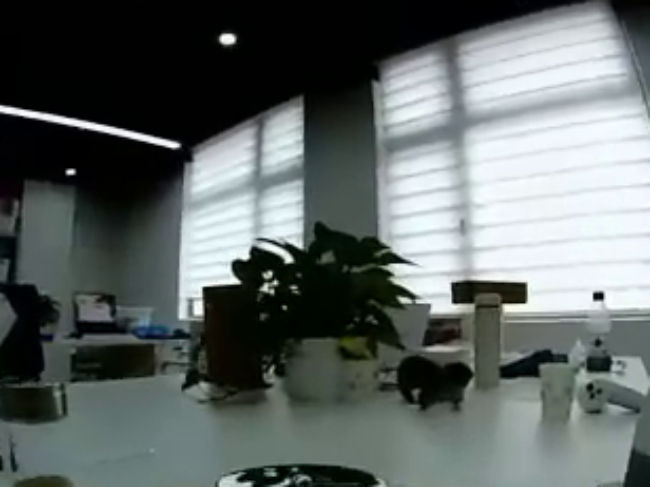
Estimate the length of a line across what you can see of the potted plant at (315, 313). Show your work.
Actual size ≈ 30.6 cm
Opposite edges: (259, 332), (400, 286)
Apparent size = √((400 − 259)² + (332 − 286)²) = 148 px
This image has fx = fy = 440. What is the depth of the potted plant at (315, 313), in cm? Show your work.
Distance from the camera = focal length × actual size ÷ apparent size = 440 × 30.6 ÷ 148 = 91.0 cm
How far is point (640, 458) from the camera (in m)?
0.120
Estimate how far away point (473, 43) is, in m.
2.261
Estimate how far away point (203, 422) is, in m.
0.694
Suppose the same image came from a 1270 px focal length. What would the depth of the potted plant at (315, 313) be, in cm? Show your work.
Distance from the camera = focal length × actual size ÷ apparent size = 1270 × 30.6 ÷ 148 = 262.6 cm
